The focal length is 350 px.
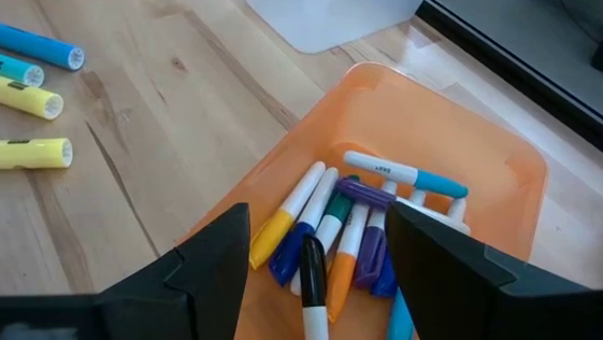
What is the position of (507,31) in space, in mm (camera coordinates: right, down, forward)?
(1199, -804, 2040)

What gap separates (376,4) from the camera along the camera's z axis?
330 mm

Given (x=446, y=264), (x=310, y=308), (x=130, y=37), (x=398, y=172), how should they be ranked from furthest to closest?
(x=130, y=37) > (x=398, y=172) > (x=310, y=308) > (x=446, y=264)

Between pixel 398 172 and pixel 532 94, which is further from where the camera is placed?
pixel 532 94

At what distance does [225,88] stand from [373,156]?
0.438ft

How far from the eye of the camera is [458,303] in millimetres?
71

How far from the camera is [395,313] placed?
0.20 metres

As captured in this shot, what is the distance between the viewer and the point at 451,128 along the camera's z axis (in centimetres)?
23.1

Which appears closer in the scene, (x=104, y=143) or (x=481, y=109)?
(x=104, y=143)

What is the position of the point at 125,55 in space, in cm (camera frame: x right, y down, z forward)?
(-14.9, -9.7, 28.9)

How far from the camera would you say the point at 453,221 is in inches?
9.12

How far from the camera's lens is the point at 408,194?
0.25 m

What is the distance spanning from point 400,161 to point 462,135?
48 millimetres

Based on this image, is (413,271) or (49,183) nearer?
(413,271)

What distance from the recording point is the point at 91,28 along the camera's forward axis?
0.30 metres

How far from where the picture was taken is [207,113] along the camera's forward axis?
26.8 cm

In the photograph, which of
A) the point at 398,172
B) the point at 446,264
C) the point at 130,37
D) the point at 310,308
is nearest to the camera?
the point at 446,264

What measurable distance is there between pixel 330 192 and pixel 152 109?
0.485ft

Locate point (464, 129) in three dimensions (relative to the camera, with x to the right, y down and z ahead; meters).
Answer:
(0.105, -0.026, 0.227)

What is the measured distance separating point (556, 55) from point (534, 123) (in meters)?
2.14

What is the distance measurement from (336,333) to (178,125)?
176 mm

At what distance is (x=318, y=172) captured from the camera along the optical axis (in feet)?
0.79

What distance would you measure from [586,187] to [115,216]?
36.4cm
